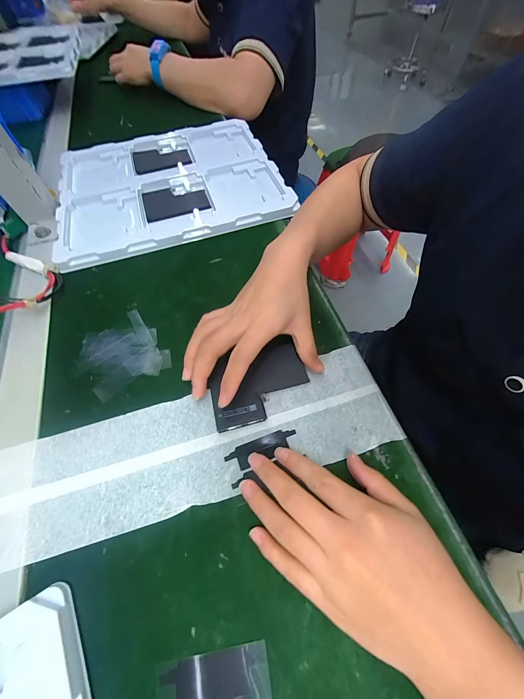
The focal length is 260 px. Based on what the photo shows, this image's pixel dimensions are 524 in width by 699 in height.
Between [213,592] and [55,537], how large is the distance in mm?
124

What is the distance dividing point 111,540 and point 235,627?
0.103 m

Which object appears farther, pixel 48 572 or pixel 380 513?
pixel 48 572

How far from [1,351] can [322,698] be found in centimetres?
38.6

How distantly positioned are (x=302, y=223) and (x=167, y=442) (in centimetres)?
24.7

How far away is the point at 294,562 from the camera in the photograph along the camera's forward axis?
0.164 m

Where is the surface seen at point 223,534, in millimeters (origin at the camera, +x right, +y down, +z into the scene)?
(-28, 134, 189)

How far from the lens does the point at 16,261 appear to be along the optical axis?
0.319 m

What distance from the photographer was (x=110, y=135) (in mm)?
671

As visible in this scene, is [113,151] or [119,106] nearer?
[113,151]

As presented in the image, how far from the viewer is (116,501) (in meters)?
0.201

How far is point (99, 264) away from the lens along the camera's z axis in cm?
32.2

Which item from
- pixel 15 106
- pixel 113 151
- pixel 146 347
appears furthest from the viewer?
pixel 15 106

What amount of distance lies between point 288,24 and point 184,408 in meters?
0.716

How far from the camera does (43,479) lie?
20.9 cm

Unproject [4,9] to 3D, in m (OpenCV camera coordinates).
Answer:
(-0.896, -1.185, 0.905)

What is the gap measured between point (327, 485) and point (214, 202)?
0.369 metres

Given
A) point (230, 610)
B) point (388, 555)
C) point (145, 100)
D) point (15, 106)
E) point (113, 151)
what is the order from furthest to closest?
point (145, 100) > point (15, 106) > point (113, 151) > point (230, 610) > point (388, 555)

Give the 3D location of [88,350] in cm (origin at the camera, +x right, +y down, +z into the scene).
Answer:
(-17.8, 0.1, 26.7)

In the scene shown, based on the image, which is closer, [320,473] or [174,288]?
[320,473]

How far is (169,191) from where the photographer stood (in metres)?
0.385

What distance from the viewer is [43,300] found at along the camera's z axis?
11.19 inches

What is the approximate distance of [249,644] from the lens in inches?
6.35
